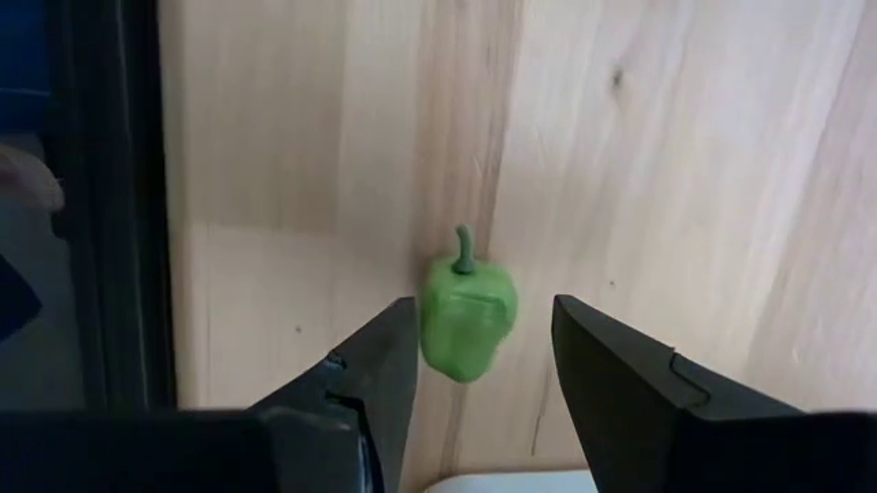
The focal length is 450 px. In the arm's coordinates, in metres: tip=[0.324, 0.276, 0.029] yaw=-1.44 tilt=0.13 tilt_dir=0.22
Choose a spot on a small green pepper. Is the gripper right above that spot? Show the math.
Small green pepper: pixel (467, 315)
Where the gripper would land: (478, 310)
Gap right in the picture ≈ -0.002 m
Gap up in the picture ≈ -0.002 m
Picture right, in the arm's axes = (cos(yaw), sin(yaw)) = (cos(-1.44), sin(-1.44)) = (0.130, -0.991)
Picture up, in the arm's axes = (-sin(yaw), cos(yaw)) = (0.991, 0.130)
Move = gap right * picture right + gap up * picture up = -0.002 * (0.130, -0.991) + (-0.002) * (0.991, 0.130) = (-0.002, 0.002) m
Goal = tip + move = (0.324, 0.276) + (-0.002, 0.002) = (0.322, 0.278) m
Distance to move = sqrt((-0.002)^2 + 0.002^2) = 0.003 m
Lined up (within 0.02 m)? 0.003 < 0.02, so yes
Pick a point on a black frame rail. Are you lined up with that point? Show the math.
Black frame rail: pixel (111, 206)
Where the gripper would land: (478, 310)
Gap right in the picture ≈ -0.104 m
Gap up in the picture ≈ 0.026 m
Picture right, in the arm's axes = (cos(yaw), sin(yaw)) = (cos(-1.44), sin(-1.44)) = (0.130, -0.991)
Picture up, in the arm's axes = (-sin(yaw), cos(yaw)) = (0.991, 0.130)
Move = gap right * picture right + gap up * picture up = -0.104 * (0.130, -0.991) + 0.026 * (0.991, 0.130) = (0.012, 0.106) m
Goal = tip + move = (0.324, 0.276) + (0.012, 0.106) = (0.336, 0.382) m
Distance to move = sqrt(0.012^2 + 0.106^2) = 0.107 m
Lined up (within 0.02 m)? 0.107 >= 0.02, so no
